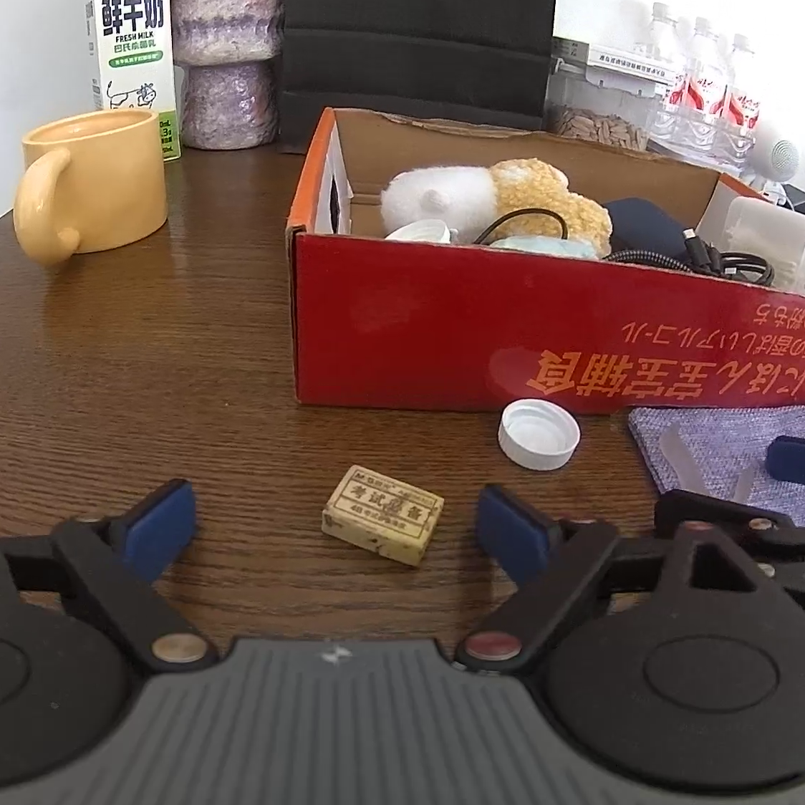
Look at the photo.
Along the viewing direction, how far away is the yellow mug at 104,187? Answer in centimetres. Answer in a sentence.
The yellow mug at 104,187 is at a depth of 29.1 centimetres.

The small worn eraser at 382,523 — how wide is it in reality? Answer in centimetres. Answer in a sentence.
The real width of the small worn eraser at 382,523 is roughly 3.2 centimetres.

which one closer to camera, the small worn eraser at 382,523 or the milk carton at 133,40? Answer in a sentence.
In the comparison between the small worn eraser at 382,523 and the milk carton at 133,40, the closer to the camera is the small worn eraser.

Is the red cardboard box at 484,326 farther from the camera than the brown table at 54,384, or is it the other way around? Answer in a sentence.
Depth comparison of the red cardboard box at 484,326 and the brown table at 54,384: the farther is the brown table.

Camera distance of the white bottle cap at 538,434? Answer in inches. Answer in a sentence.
The z-distance from the camera to the white bottle cap at 538,434 is 7.3 inches.

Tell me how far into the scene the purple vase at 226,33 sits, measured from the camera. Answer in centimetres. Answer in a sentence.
The range from the camera to the purple vase at 226,33 is 43.0 centimetres.

